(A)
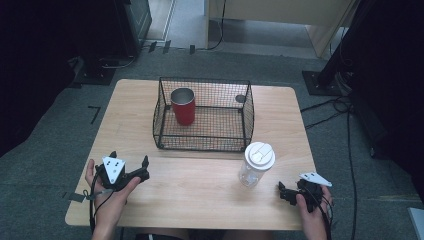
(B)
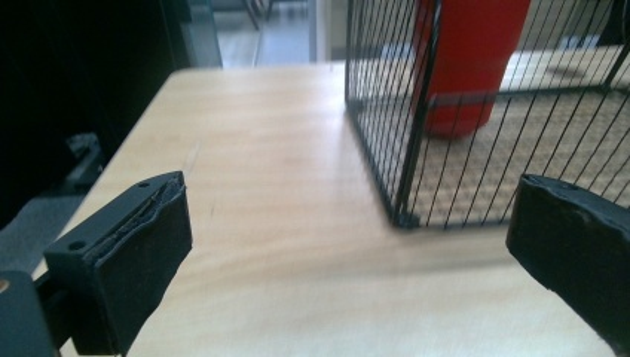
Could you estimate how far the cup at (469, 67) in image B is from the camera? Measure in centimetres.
Roughly 26.9 cm.
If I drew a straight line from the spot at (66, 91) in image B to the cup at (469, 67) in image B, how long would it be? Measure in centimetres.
Roughly 139.7 cm.
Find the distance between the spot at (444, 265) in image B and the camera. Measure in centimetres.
Roughly 20.7 cm.
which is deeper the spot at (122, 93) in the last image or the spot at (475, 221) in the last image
The spot at (122, 93) in the last image.
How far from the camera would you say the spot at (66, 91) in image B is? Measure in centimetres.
Roughly 117.2 cm.
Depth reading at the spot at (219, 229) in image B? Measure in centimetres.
Roughly 23.3 cm.
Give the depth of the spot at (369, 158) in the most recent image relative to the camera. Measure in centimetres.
Roughly 29.7 cm.
